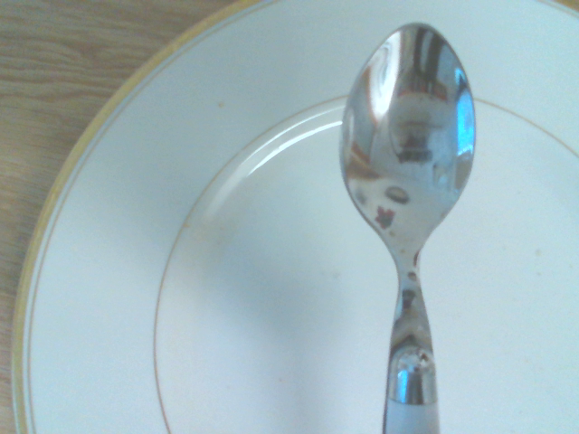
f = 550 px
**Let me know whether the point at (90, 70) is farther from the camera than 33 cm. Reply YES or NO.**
NO

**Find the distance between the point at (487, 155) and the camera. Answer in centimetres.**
18.2

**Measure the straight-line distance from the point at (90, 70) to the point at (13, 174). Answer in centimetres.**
4.3

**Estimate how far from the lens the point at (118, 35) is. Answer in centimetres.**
19.1

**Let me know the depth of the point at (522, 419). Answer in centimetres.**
17.2

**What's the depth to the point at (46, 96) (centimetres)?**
18.8

